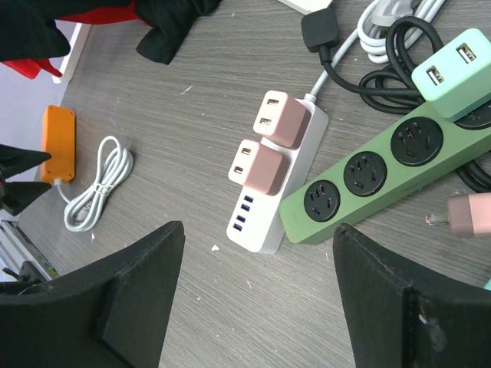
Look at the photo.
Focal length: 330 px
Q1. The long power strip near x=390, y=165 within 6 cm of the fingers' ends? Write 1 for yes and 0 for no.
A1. 0

